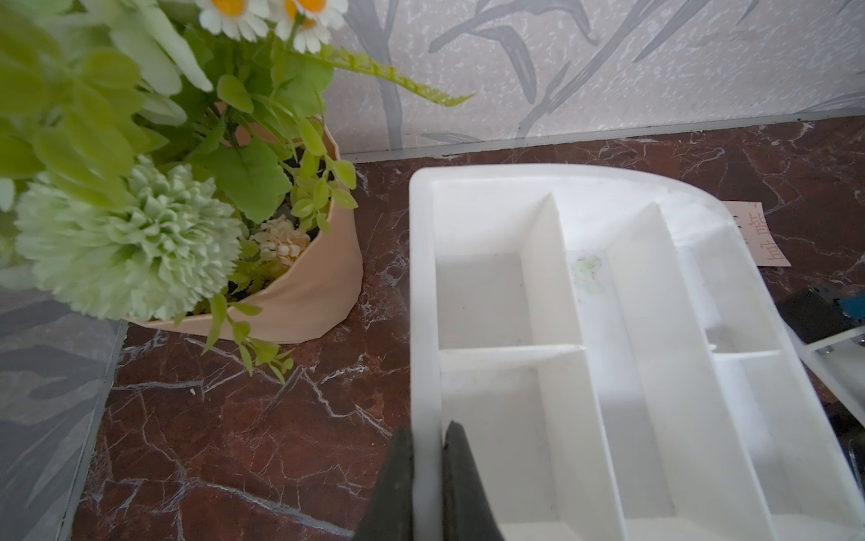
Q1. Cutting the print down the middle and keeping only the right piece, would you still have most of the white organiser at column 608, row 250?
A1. yes

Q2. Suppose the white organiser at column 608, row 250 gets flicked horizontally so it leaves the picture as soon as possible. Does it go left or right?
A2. right

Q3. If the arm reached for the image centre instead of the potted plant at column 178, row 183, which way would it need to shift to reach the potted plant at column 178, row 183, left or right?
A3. left

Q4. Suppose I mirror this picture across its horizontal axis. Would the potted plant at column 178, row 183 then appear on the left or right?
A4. left

